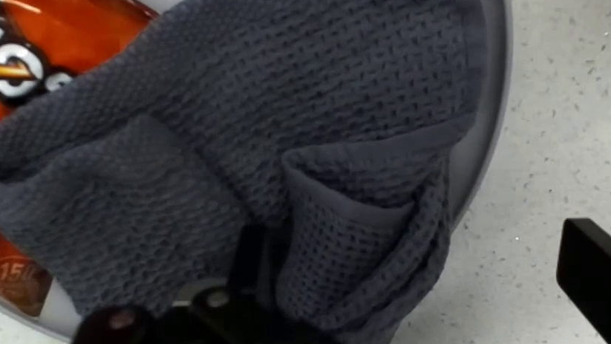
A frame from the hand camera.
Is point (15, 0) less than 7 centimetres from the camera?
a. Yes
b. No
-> b.
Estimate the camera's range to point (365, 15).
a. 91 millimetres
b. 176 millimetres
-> b.
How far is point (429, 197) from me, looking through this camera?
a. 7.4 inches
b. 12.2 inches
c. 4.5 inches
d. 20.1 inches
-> a.
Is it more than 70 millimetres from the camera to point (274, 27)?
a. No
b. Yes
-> b.
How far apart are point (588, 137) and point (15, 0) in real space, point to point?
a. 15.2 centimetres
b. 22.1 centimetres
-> b.
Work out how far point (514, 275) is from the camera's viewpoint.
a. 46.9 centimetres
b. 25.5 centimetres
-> b.
